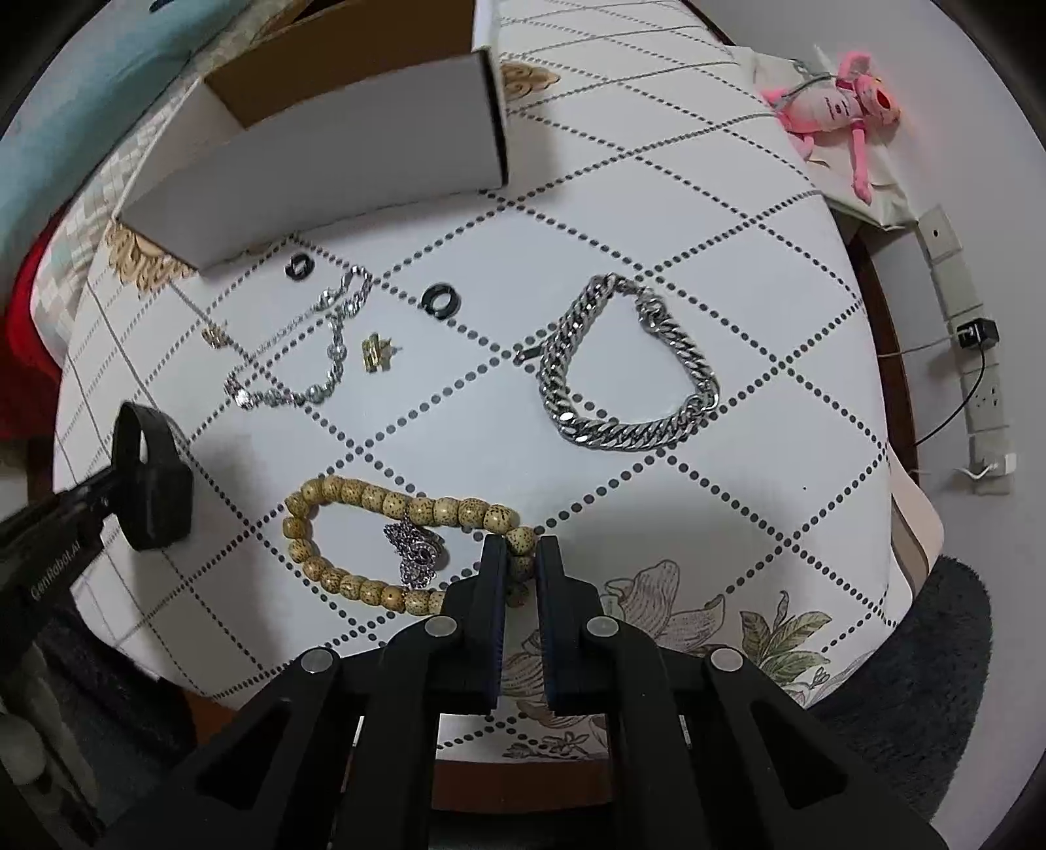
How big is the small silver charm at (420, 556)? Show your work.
Real size ≈ 2.3 cm
Edges: (407, 520), (430, 582)
Size in pixels = √((430 - 407)² + (582 - 520)²) = 66 px
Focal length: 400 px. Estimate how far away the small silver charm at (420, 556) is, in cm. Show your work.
Depth = focal length · real size / size in pixels = 400 · 2.3 / 66 = 13.9 cm
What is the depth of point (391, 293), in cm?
14.3
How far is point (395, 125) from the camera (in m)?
0.102
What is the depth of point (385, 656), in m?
0.064
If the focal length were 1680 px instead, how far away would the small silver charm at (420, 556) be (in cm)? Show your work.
Depth = focal length · real size / size in pixels = 1680 · 2.3 / 66 = 58.5 cm
